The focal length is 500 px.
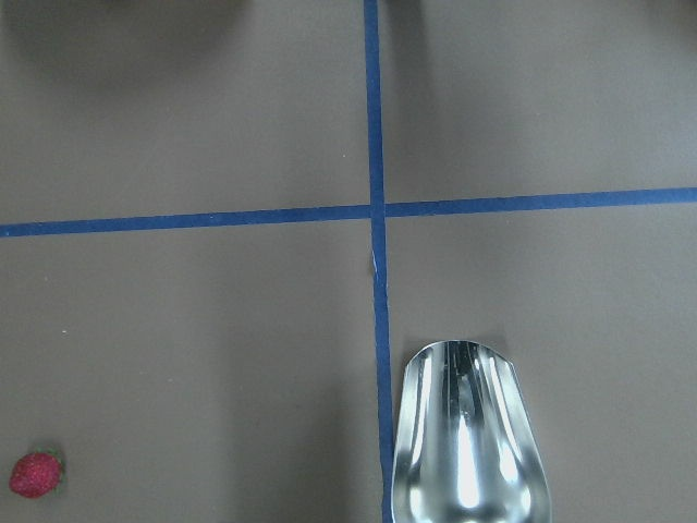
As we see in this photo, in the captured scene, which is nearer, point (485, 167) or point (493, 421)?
point (493, 421)

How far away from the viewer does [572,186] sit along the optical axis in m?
0.35

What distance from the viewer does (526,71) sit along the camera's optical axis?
35.2 centimetres

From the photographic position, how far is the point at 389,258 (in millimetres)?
357

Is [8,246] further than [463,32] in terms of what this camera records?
Yes

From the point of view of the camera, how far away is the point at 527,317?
346 mm

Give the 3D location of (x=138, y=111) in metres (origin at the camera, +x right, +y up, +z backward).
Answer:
(-0.159, 0.112, -0.380)

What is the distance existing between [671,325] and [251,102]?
331mm

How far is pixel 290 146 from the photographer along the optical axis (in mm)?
367

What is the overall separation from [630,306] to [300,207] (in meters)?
0.24

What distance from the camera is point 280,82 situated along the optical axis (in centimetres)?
36.9

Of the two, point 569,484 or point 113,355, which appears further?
point 113,355

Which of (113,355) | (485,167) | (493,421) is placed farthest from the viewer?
(113,355)

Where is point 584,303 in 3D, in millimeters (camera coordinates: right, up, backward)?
(160, -30, -343)

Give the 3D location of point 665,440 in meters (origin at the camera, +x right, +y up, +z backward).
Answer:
(0.211, -0.121, -0.334)

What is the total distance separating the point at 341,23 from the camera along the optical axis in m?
0.37

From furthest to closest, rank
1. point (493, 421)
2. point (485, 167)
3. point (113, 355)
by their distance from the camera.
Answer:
1. point (113, 355)
2. point (485, 167)
3. point (493, 421)

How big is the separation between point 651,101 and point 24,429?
51.3 centimetres

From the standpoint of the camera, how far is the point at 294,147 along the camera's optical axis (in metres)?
0.37

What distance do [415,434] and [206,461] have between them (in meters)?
0.15

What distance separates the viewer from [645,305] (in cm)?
33.9

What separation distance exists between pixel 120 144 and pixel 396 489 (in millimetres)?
319

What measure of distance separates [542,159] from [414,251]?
0.357 ft
